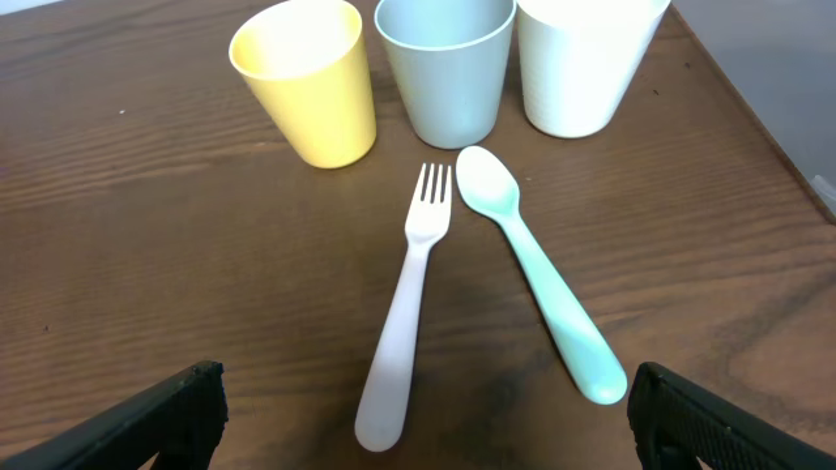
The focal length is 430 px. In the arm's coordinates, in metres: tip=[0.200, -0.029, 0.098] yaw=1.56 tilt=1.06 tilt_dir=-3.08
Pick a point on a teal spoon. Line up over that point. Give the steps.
Teal spoon: at (489, 188)
Where the gripper would land: (450, 452)
Gap right in the picture: about 0.028 m
Gap up in the picture: about 0.140 m
Picture right, in the arm's axes = (cos(yaw), sin(yaw)) = (cos(1.56), sin(1.56)) = (0.011, 1.000)
Picture up, in the arm's axes = (-sin(yaw), cos(yaw)) = (-1.000, 0.011)
Move = gap right * picture right + gap up * picture up = 0.028 * (0.011, 1.000) + 0.140 * (-1.000, 0.011) = (-0.140, 0.030) m
New position = tip + move = (0.200, -0.029) + (-0.140, 0.030) = (0.060, 0.001) m
Length of the move = sqrt((-0.140)^2 + 0.030^2) = 0.143 m
Lined up before the move (within 0.02 m)? 0.143 >= 0.02, so no
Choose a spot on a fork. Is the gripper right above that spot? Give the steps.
Fork: at (382, 411)
Where the gripper would land: (450, 452)
Gap right in the picture: about -0.030 m
Gap up in the picture: about 0.017 m
Picture right, in the arm's axes = (cos(yaw), sin(yaw)) = (cos(1.56), sin(1.56)) = (0.011, 1.000)
Picture up, in the arm's axes = (-sin(yaw), cos(yaw)) = (-1.000, 0.011)
Move = gap right * picture right + gap up * picture up = -0.030 * (0.011, 1.000) + 0.017 * (-1.000, 0.011) = (-0.017, -0.030) m
New position = tip + move = (0.200, -0.029) + (-0.017, -0.030) = (0.183, -0.059) m
Length of the move = sqrt((-0.017)^2 + (-0.030)^2) = 0.034 m
Lined up (within 0.02 m)? 0.034 >= 0.02, so no
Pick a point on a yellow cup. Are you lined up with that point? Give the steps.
Yellow cup: at (297, 50)
Where the gripper would land: (450, 452)
Gap right in the picture: about -0.085 m
Gap up in the picture: about 0.221 m
Picture right, in the arm's axes = (cos(yaw), sin(yaw)) = (cos(1.56), sin(1.56)) = (0.011, 1.000)
Picture up, in the arm's axes = (-sin(yaw), cos(yaw)) = (-1.000, 0.011)
Move = gap right * picture right + gap up * picture up = -0.085 * (0.011, 1.000) + 0.221 * (-1.000, 0.011) = (-0.222, -0.083) m
New position = tip + move = (0.200, -0.029) + (-0.222, -0.083) = (-0.022, -0.112) m
Length of the move = sqrt((-0.222)^2 + (-0.083)^2) = 0.237 m
Lined up (within 0.02 m)? 0.237 >= 0.02, so no
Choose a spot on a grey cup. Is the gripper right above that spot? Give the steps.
Grey cup: at (446, 34)
Where the gripper would land: (450, 452)
Gap right in the picture: about 0.009 m
Gap up in the picture: about 0.236 m
Picture right, in the arm's axes = (cos(yaw), sin(yaw)) = (cos(1.56), sin(1.56)) = (0.011, 1.000)
Picture up, in the arm's axes = (-sin(yaw), cos(yaw)) = (-1.000, 0.011)
Move = gap right * picture right + gap up * picture up = 0.009 * (0.011, 1.000) + 0.236 * (-1.000, 0.011) = (-0.236, 0.012) m
New position = tip + move = (0.200, -0.029) + (-0.236, 0.012) = (-0.036, -0.017) m
Length of the move = sqrt((-0.236)^2 + 0.012^2) = 0.236 m
Lined up (within 0.02 m)? 0.236 >= 0.02, so no
